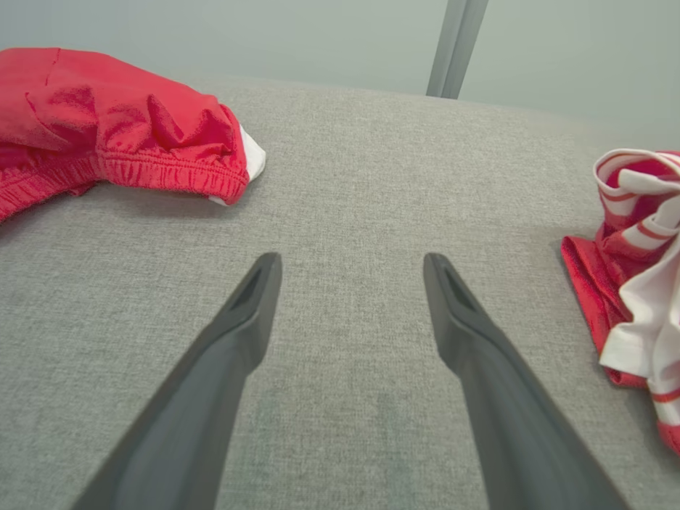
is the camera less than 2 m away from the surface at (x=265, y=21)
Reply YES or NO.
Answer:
YES
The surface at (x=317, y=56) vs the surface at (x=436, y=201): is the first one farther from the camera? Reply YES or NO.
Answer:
YES
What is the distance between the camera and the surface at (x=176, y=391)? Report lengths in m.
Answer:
0.064
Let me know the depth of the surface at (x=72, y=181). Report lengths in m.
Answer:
0.202
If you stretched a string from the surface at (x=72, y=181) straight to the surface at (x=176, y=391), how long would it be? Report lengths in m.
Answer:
0.199
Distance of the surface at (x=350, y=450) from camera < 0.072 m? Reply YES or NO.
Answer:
NO
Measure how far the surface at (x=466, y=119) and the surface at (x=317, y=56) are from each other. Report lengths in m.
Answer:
0.427
